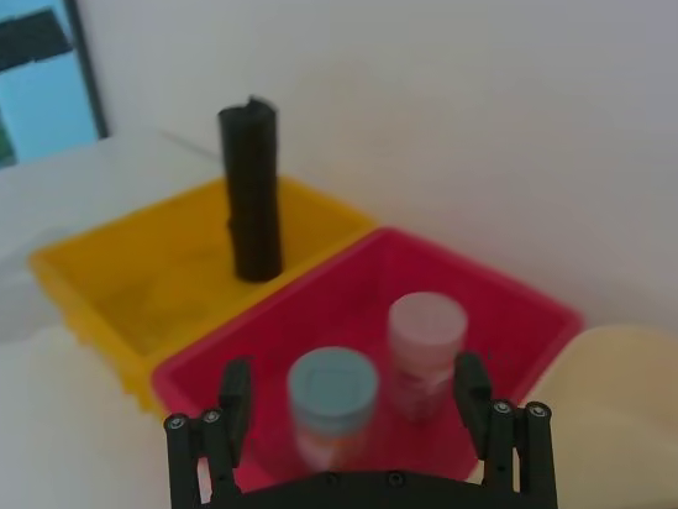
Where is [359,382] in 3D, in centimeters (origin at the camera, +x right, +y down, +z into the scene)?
(1.2, 7.6, 28.6)

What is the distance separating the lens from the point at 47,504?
1.002 feet

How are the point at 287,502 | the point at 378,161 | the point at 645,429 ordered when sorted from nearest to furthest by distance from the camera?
the point at 287,502 < the point at 645,429 < the point at 378,161

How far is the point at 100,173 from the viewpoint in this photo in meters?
0.674

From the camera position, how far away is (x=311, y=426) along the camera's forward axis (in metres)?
0.278

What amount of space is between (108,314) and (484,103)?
1.247 feet

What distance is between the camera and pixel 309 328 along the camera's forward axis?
417 millimetres

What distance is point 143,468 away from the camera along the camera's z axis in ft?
1.077

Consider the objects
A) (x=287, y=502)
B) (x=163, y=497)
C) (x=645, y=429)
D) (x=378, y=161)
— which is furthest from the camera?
(x=378, y=161)

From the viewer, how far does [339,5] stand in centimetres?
43.3

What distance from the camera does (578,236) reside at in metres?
0.384

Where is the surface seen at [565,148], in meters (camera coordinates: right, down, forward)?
(0.170, -0.080, 0.367)

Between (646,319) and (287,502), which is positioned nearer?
(287,502)

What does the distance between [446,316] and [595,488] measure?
0.524 feet

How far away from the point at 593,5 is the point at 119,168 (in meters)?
0.597

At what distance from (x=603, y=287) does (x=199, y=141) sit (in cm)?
49.9

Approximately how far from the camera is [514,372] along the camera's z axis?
0.403 m

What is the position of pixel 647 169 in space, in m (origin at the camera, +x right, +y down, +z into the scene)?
(0.215, -0.059, 0.339)

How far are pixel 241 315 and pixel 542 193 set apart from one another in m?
0.255

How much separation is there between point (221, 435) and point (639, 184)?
1.105 ft

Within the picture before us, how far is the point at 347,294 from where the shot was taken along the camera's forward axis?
0.440 metres

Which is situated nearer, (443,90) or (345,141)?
(443,90)

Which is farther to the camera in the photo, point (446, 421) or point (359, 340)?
point (359, 340)
